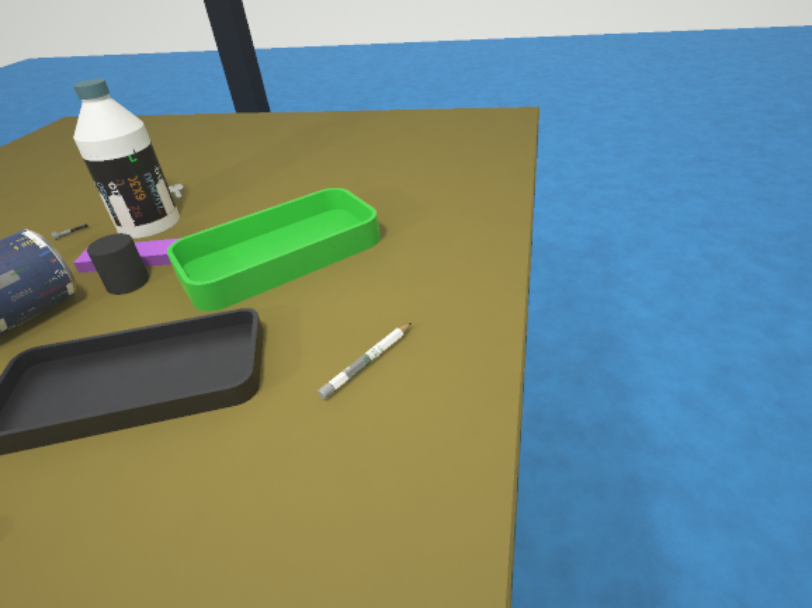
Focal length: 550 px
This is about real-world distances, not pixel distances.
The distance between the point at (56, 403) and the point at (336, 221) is 313mm.
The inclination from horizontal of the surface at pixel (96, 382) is 0 degrees.
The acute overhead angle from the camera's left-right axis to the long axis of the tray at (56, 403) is 9 degrees.
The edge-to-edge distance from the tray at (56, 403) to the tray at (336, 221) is 30mm.
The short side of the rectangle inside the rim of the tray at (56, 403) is 90mm.
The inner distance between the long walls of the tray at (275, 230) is 98mm.
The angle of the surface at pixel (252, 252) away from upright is 90 degrees.
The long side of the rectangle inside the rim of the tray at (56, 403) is 187mm.
